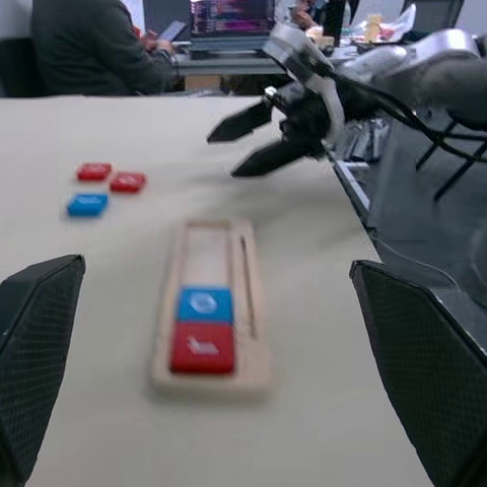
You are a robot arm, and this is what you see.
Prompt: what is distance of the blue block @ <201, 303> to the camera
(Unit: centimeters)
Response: 23.3 cm

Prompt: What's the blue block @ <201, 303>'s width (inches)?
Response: 1.2 in

